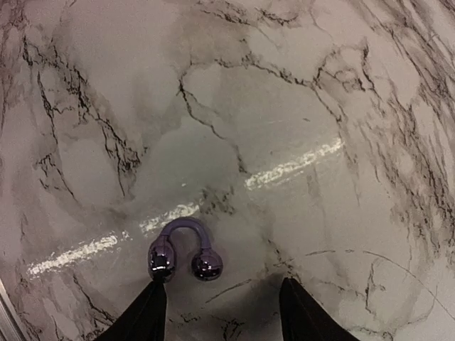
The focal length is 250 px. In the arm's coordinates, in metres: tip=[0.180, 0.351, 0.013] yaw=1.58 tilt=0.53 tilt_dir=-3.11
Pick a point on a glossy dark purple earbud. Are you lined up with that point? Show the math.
Glossy dark purple earbud: at (207, 262)
Where the gripper would land: (224, 289)
Error right in the picture ≈ -0.006 m
Error up in the picture ≈ 0.014 m
Picture right, in the arm's axes = (cos(yaw), sin(yaw)) = (cos(1.58), sin(1.58)) = (-0.009, 1.000)
Picture up, in the arm's axes = (-sin(yaw), cos(yaw)) = (-1.000, -0.009)
Move = error right × picture right + error up × picture up = -0.006 × (-0.009, 1.000) + 0.014 × (-1.000, -0.009) = (-0.014, -0.006) m
Goal = tip + move = (0.180, 0.351) + (-0.014, -0.006) = (0.166, 0.345) m
Distance to move = √((-0.014)² + (-0.006)²) = 0.015 m
Lined up (within 0.02 m)? 0.015 < 0.02, so yes
